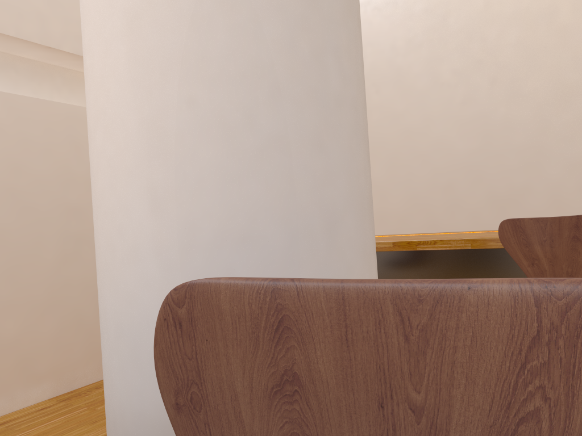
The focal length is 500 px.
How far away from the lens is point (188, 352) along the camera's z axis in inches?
16.6

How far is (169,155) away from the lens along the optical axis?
0.60 meters

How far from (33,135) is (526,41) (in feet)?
13.2

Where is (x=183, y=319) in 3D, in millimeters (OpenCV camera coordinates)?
(-91, 87, 428)

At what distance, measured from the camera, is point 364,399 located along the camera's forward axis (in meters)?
0.35

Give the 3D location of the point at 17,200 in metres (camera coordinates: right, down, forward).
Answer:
(-1.21, -0.08, 2.22)

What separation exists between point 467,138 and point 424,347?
4.68 m

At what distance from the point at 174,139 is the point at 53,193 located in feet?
6.66

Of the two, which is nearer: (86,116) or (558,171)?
(86,116)

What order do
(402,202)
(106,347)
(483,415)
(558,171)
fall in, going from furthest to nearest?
(402,202) > (558,171) > (106,347) > (483,415)

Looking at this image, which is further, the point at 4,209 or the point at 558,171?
the point at 558,171

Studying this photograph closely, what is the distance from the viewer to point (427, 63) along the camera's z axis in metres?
4.84

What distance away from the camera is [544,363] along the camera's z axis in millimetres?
289

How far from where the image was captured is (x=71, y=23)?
2.51 metres

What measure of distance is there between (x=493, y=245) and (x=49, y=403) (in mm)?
2066

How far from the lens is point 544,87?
4.33m

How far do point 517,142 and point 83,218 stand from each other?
12.0 ft

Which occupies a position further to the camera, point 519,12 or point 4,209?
point 519,12

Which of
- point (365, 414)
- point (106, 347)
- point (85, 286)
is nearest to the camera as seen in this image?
point (365, 414)

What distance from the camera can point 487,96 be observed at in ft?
15.0

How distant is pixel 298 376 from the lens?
1.24 ft

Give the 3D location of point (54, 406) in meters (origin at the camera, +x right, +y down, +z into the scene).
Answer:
(-1.03, 0.82, 2.19)

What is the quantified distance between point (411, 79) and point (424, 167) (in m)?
0.87
